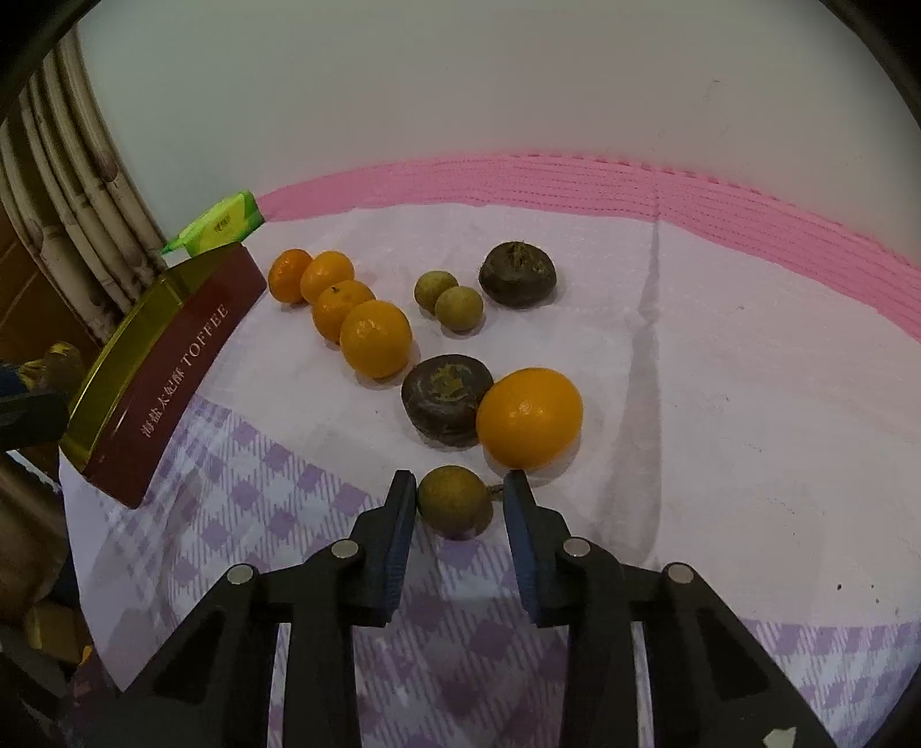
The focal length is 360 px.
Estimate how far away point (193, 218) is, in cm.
69.6
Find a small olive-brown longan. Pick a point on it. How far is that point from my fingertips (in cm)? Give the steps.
Where the fingertips would meet: pixel (460, 490), depth ≈ 12.9 cm
Small olive-brown longan: pixel (455, 501), depth ≈ 11.2 cm
Forward = object depth - fingertip depth = 11.2 - 12.9 = -1.7 cm
Right of the fingertips ≈ -0.2 cm
Down from the fingertips ≈ -0.1 cm
Straight-line distance = √(forward² + right² + down²) = √((-1.7)² + (-0.2)² + (-0.1)²) = 1.7 cm
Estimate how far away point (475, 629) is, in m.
0.10
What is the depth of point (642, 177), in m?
0.27
